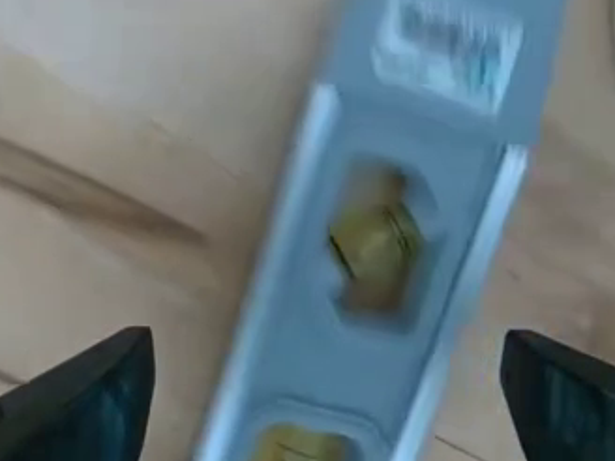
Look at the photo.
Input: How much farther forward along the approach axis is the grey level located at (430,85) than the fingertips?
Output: approximately 0.8 cm
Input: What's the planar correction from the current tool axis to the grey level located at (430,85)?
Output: right 1.6 cm and up 4.5 cm
